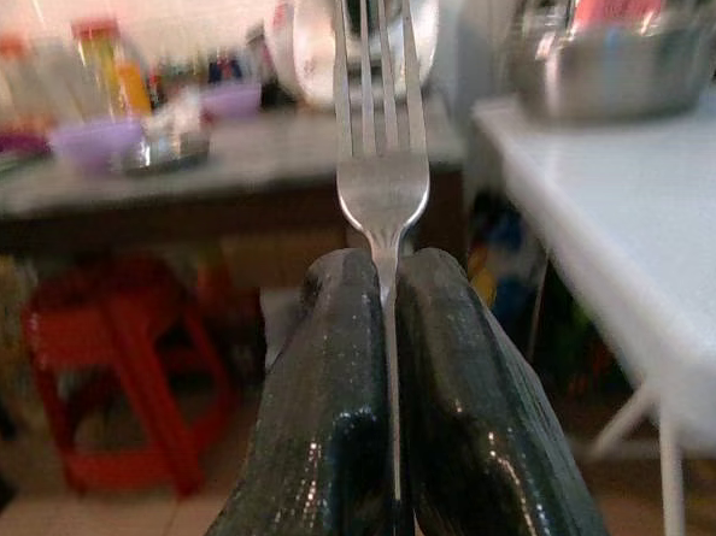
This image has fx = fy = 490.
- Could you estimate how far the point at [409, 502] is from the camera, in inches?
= 2.7
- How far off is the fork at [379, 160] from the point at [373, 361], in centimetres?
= 7.6
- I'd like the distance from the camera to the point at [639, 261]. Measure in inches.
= 12.0
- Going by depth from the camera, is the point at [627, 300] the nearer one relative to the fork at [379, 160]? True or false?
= False
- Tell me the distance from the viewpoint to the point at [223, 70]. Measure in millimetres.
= 1159
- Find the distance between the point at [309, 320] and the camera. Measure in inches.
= 2.8
